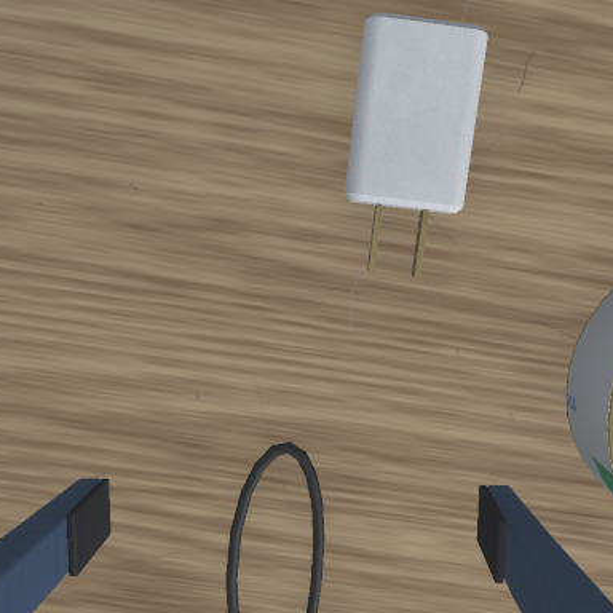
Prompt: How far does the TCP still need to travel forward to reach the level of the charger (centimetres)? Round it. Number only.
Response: 4

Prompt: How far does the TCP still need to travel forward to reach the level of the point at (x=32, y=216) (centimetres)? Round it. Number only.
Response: 5

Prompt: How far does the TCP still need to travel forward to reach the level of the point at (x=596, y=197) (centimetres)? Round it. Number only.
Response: 6

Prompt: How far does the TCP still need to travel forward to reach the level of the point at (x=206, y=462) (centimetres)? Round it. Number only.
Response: 6

